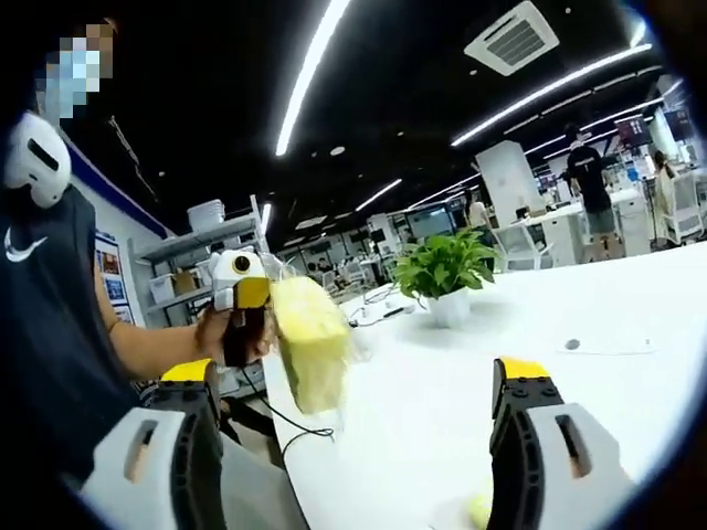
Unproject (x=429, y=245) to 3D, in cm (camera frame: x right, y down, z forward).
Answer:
(22.5, -5.0, 69.0)

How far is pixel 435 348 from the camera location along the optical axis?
631 millimetres

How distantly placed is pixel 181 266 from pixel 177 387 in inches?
146.40

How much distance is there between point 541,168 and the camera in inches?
156.20

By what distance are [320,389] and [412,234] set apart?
229.22 inches

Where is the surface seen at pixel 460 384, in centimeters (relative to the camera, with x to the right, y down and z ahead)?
(22.8, 27.0, 42.2)

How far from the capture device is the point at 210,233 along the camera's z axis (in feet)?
6.516

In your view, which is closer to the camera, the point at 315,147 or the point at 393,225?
the point at 315,147

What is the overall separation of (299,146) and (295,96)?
119.4cm

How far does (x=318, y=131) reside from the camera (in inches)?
108.42

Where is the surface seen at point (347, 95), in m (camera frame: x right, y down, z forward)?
(-0.097, -1.897, 2.163)

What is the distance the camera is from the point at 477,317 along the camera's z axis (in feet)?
2.333

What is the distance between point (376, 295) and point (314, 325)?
1.581 meters

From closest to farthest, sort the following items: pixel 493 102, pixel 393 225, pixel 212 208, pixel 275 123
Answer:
pixel 212 208 < pixel 275 123 < pixel 493 102 < pixel 393 225

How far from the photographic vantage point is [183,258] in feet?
9.169

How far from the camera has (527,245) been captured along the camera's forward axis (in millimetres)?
1851

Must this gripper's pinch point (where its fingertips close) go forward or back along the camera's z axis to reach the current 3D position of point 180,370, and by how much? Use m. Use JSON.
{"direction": "back", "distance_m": 0.050}

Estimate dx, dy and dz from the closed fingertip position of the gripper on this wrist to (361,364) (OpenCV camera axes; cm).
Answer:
(0.7, 27.6, 56.9)

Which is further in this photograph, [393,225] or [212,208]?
[393,225]

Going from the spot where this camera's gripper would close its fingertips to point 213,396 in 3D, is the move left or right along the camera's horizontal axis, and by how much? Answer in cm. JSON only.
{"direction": "left", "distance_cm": 7.5}

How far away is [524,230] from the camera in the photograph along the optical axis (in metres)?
1.797

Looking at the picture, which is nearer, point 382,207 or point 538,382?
point 538,382

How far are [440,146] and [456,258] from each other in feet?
14.062

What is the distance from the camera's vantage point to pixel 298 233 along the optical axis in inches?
224.38

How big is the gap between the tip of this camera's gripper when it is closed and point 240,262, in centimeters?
23.2

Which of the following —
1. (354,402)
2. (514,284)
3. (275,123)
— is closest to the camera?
(354,402)

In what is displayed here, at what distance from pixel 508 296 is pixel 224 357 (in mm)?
913
